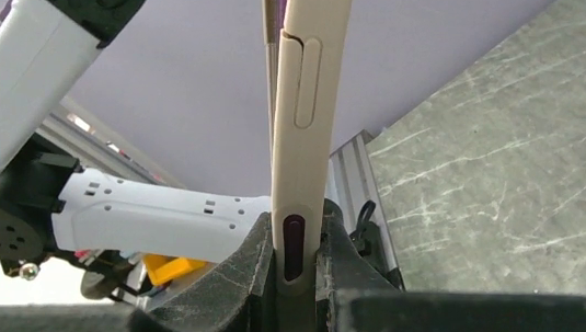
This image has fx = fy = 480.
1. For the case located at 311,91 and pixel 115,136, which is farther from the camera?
It would be pixel 115,136.
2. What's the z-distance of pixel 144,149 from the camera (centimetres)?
76.8 cm.
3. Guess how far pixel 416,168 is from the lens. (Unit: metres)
The camera is 0.602 m from pixel 416,168.
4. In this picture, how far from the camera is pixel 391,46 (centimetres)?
I'd say 66.4 cm.
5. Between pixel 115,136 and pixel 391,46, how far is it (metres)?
About 0.441 m apart.
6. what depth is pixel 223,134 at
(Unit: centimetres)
It's roughly 74.9 cm from the lens.
